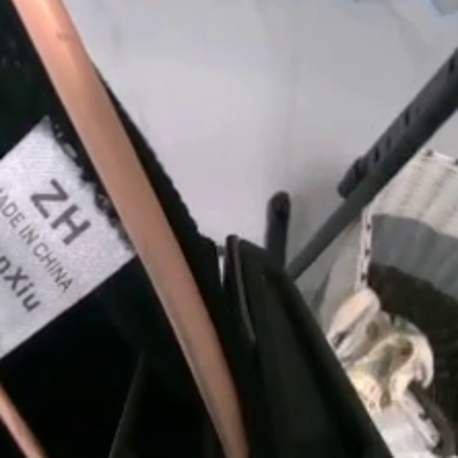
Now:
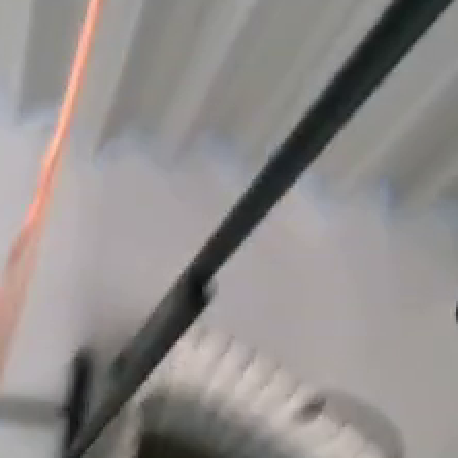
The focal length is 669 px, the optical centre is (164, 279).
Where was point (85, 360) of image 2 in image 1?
[282, 206]
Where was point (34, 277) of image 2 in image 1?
[226, 123]
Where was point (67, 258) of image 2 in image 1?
[257, 104]
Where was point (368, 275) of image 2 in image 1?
out of view
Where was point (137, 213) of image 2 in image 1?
[325, 55]
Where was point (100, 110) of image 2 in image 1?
out of view
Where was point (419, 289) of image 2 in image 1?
out of view
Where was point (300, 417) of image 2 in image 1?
out of view
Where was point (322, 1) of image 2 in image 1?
out of view
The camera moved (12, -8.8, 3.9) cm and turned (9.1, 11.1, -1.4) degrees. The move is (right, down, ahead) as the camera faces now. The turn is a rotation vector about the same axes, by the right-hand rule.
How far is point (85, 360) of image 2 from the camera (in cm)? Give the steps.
Same point in image 1: (282, 206)
Lens distortion: small
Corrected for the turn = (282, 206) rotated by (-9.1, -11.1, 1.4) degrees = (151, 314)
Shift in x = 151 - 85 = 66 px
Pixels from centre = 151 - 164 = -13 px
Depth = (focal length · move right - pixels from centre · move ahead) / shift = (669 · 12 - (-13) · 3.9) / 66 = (8028 - (-50.7)) / 66 = 8078.7 / 66 = 122.4 cm
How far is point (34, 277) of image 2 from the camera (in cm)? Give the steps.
Same point in image 1: (226, 123)
Lens distortion: small
Corrected for the turn = (226, 123) rotated by (-9.1, -11.1, 1.4) degrees = (98, 232)
Shift in x = 98 - 34 = 64 px
Pixels from centre = 98 - 164 = -66 px
Depth = (focal length · move right - pixels from centre · move ahead) / shift = (669 · 12 - (-66) · 3.9) / 64 = (8028 - (-257.4)) / 64 = 8285.4 / 64 = 129.5 cm
